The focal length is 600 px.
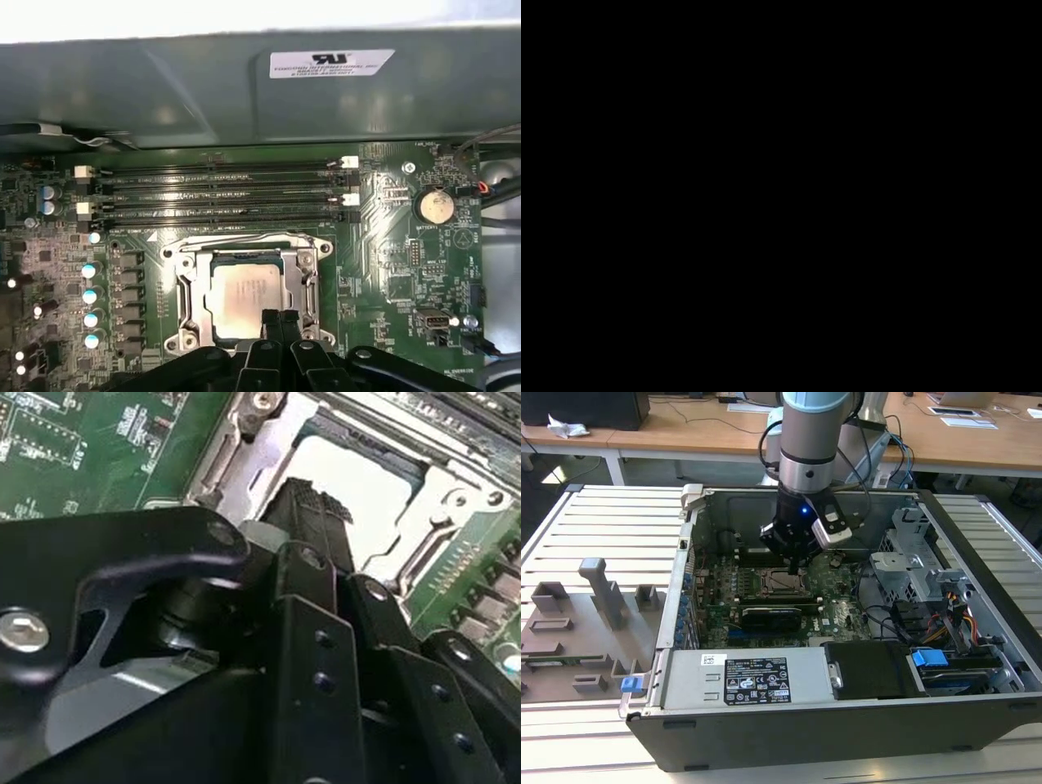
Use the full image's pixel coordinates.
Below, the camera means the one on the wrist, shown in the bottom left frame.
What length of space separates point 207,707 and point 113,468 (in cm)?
12.5

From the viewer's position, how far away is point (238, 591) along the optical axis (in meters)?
0.109

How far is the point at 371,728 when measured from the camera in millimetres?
91

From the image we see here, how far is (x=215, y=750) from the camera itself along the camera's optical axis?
7.4 cm

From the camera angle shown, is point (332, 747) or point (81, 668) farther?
point (81, 668)

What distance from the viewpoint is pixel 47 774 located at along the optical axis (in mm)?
62

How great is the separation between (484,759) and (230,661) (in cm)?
4.6

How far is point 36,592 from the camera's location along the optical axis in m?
0.076

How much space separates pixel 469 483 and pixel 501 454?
13 mm

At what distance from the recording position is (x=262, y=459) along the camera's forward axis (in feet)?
0.574

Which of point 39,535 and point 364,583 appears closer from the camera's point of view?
point 39,535

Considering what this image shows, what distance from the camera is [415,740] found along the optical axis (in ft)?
0.280

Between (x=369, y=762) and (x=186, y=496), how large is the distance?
12.0cm

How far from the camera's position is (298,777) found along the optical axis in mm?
66

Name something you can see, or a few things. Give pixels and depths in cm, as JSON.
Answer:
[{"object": "cpu cover", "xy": [238, 444], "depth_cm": 17.3}]

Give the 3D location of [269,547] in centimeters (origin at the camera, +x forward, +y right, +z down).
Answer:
(12.6, 0.2, -0.9)

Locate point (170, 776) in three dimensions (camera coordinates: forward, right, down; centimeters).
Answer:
(6.8, -1.0, 2.1)

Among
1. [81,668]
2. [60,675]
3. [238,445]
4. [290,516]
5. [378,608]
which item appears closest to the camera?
[60,675]
